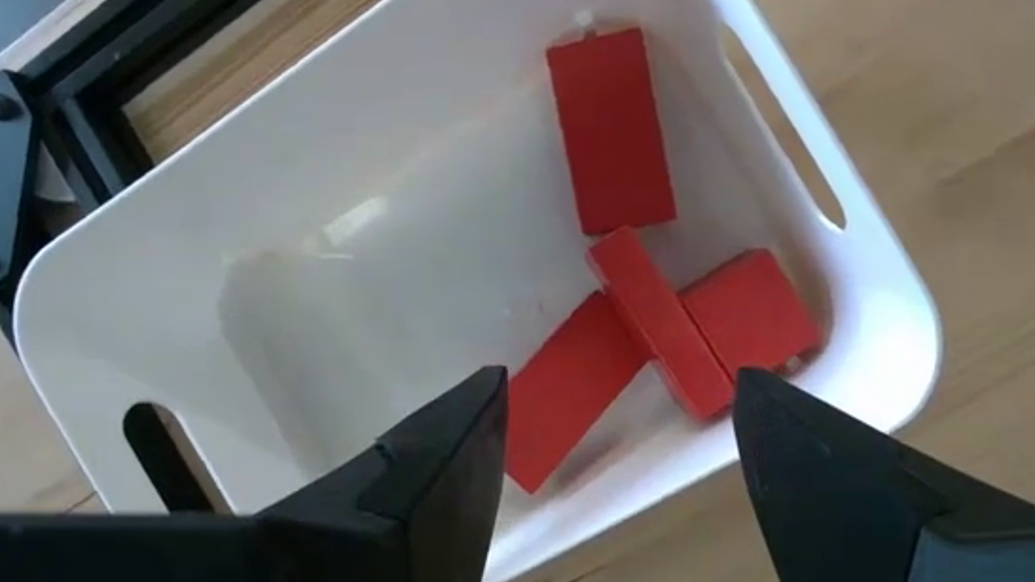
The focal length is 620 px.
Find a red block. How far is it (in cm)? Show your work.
Location: (598, 65)
Endpoints: (564, 141), (659, 123)
Span in pixels = √((659 - 564)² + (141 - 123)²) = 97 px
True span ≈ 3.1 cm
Depth = focal length × true span / span in pixels = 620 × 3.1 / 97 = 19.8 cm
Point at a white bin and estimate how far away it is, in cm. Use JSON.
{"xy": [336, 258], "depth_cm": 22.6}
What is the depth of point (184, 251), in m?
0.189
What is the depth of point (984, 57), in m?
0.196
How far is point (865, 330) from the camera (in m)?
0.162
